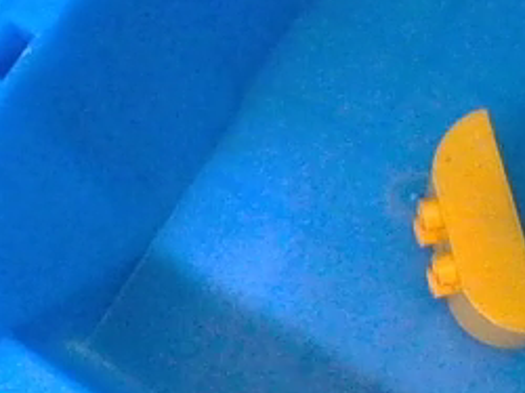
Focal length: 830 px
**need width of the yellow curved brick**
Approximately 2.8 cm

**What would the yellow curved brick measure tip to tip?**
Approximately 5.9 cm

